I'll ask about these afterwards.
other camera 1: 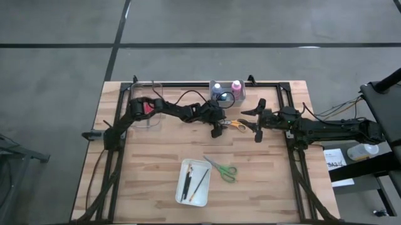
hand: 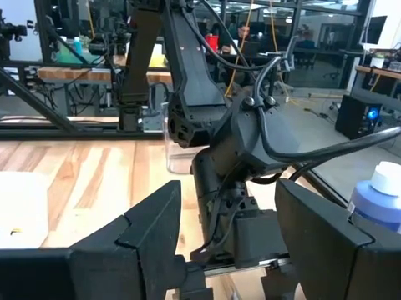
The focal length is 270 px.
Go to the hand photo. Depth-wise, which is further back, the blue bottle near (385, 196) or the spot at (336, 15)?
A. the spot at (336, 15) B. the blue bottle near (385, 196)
A.
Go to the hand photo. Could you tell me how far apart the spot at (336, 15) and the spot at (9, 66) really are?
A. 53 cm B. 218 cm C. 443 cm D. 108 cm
C.
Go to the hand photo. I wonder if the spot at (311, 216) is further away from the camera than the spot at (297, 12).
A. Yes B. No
B.
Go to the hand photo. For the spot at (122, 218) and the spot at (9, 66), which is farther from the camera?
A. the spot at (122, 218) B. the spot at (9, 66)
B.
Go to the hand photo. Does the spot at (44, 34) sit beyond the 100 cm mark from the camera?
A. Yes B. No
A.
